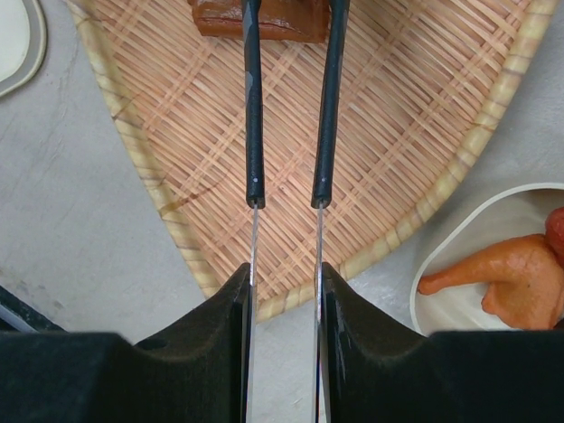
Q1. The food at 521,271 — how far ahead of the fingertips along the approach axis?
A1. approximately 25 mm

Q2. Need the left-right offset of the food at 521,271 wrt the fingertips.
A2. right: 113 mm

